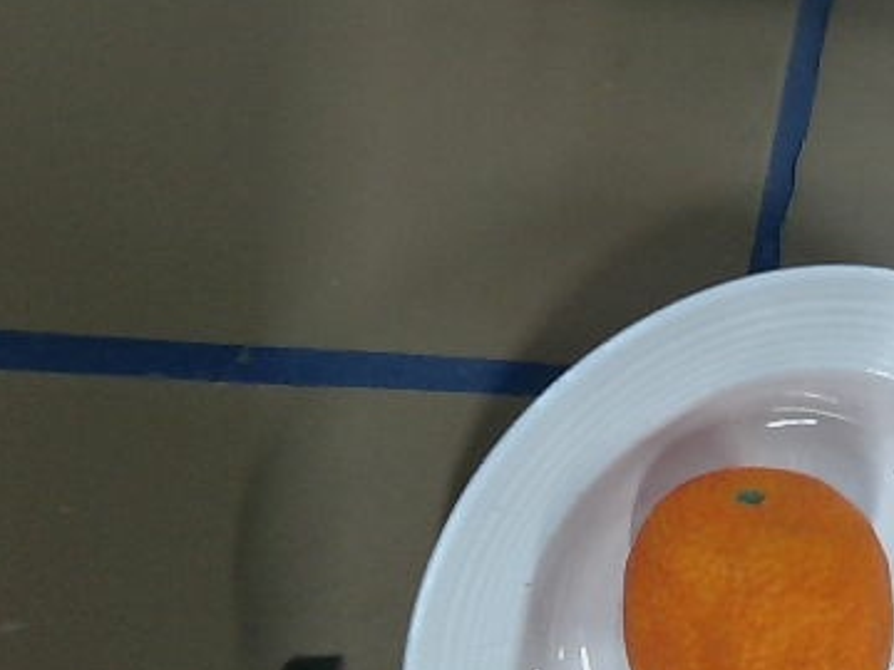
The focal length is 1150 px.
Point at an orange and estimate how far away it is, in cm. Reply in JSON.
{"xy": [761, 601], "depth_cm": 28.5}
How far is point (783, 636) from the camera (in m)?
0.285
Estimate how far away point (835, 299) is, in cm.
30.5
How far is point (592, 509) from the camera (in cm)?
31.0
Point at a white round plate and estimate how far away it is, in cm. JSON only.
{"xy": [875, 380], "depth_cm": 32.4}
